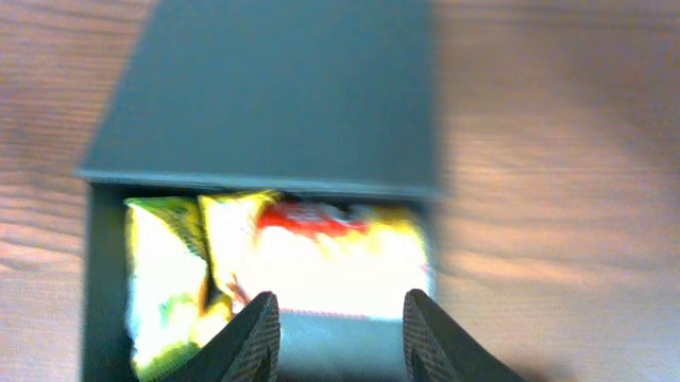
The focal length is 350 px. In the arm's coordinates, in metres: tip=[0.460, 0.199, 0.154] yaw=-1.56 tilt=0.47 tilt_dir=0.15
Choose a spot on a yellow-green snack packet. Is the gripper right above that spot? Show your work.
Yellow-green snack packet: at (164, 232)
Where the gripper would land: (349, 259)
Offset right in the image ~ -0.120 m
Offset up in the image ~ 0.011 m
Image right, in the arm's axes = (cos(yaw), sin(yaw)) = (cos(-1.56), sin(-1.56)) = (0.011, -1.000)
Image up, in the arm's axes = (-sin(yaw), cos(yaw)) = (1.000, 0.011)
Move = offset right * image right + offset up * image up = -0.120 * (0.011, -1.000) + 0.011 * (1.000, 0.011) = (0.010, 0.120) m
Target = tip + move = (0.460, 0.199) + (0.010, 0.120) = (0.470, 0.319) m
Length of the move = sqrt(0.010**2 + 0.120**2) = 0.120 m
Lined up (within 0.02 m)? 0.120 >= 0.02, so no
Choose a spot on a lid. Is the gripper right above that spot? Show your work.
Lid: at (274, 94)
Where the gripper would land: (349, 259)
Offset right in the image ~ -0.046 m
Offset up in the image ~ 0.097 m
Image right, in the arm's axes = (cos(yaw), sin(yaw)) = (cos(-1.56), sin(-1.56)) = (0.011, -1.000)
Image up, in the arm's axes = (-sin(yaw), cos(yaw)) = (1.000, 0.011)
Move = offset right * image right + offset up * image up = -0.046 * (0.011, -1.000) + 0.097 * (1.000, 0.011) = (0.096, 0.047) m
Target = tip + move = (0.460, 0.199) + (0.096, 0.047) = (0.556, 0.246) m
Length of the move = sqrt(0.096**2 + 0.047**2) = 0.107 m
Lined up (within 0.02 m)? 0.107 >= 0.02, so no
